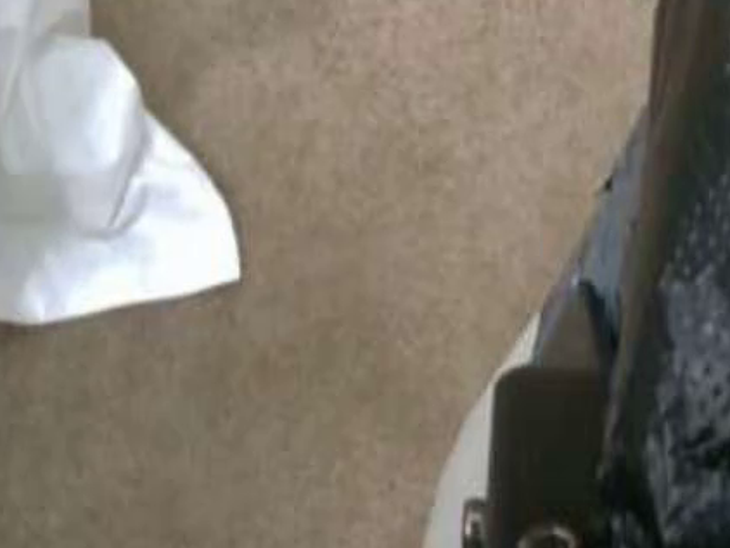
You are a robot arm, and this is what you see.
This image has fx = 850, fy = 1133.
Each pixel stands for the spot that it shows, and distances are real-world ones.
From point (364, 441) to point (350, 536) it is 39 millimeters.
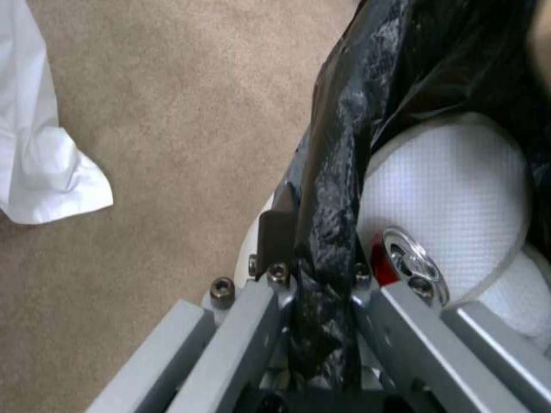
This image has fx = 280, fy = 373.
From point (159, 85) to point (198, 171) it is 162 millimeters.
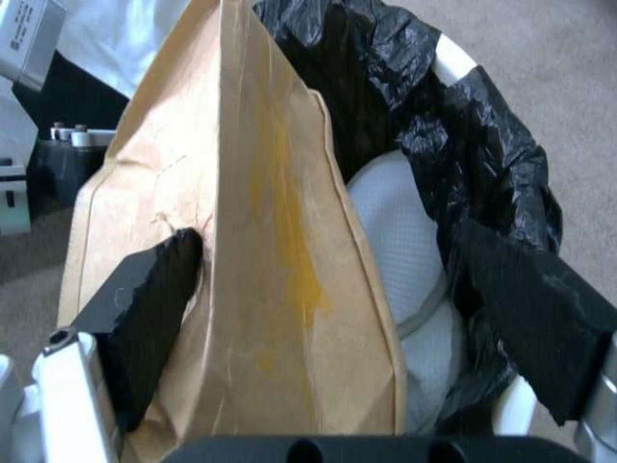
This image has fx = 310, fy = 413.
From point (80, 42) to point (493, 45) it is 1030 millimeters.
